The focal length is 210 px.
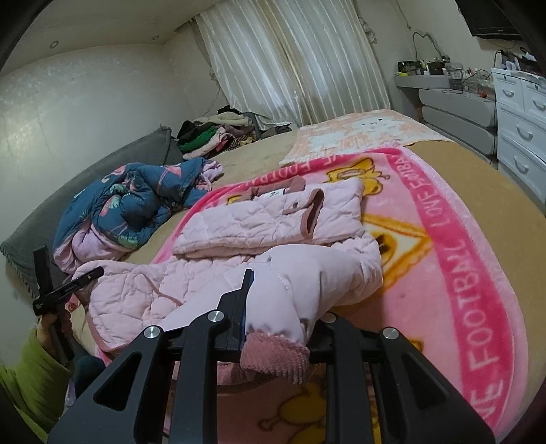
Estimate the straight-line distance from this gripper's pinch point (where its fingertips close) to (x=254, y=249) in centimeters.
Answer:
31.5

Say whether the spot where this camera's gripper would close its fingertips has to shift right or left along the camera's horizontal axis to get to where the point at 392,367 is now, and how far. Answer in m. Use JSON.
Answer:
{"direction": "right", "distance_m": 0.038}

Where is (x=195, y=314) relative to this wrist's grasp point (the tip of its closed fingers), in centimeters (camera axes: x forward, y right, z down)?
(0.2, -5.5, 2.7)

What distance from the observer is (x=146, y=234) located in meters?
0.929

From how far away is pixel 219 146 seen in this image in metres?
2.110

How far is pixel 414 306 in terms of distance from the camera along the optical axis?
0.748 feet

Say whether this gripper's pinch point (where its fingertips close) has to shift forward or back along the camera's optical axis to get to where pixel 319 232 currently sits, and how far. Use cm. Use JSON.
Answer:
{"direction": "forward", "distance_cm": 25.6}

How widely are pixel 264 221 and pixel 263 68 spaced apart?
105.50 inches

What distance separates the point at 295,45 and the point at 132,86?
2086 millimetres

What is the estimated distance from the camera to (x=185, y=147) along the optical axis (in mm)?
2157

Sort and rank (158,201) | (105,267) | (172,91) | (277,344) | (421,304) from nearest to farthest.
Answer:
1. (277,344)
2. (421,304)
3. (105,267)
4. (158,201)
5. (172,91)

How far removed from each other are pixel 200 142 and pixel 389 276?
2291 millimetres

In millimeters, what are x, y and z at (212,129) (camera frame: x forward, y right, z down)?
(2178, -676, -1086)

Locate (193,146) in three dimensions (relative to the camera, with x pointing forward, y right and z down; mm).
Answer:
(2135, -877, -878)

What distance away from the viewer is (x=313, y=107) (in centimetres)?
237.1

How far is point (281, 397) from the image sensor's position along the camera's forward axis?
0.654 ft

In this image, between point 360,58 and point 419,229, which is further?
point 360,58

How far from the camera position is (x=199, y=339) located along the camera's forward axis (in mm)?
63

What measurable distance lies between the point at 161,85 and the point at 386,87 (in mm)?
3075

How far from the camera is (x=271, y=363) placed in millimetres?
60

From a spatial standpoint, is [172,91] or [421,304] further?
[172,91]

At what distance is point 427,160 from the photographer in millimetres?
511

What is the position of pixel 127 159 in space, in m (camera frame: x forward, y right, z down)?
(1.559, -1.352, -0.606)

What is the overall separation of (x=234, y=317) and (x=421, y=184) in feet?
1.758

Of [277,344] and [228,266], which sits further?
[228,266]

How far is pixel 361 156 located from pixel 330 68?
2.281m

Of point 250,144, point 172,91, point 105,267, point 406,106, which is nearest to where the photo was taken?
point 105,267
